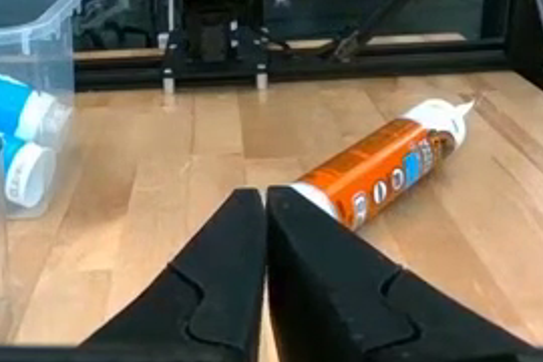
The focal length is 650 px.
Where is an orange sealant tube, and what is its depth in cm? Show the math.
Pixel: (358, 179)
Edge pixels: (374, 133), (408, 188)
Size in pixels = √((408 - 374)² + (188 - 133)²) = 65 px
Real size ≈ 4.8 cm
Distance from the camera = focal length · real size / size in pixels = 650 · 4.8 / 65 = 48.0 cm
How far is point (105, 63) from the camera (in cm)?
84.4
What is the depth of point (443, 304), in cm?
6.6
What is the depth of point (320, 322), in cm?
7.2
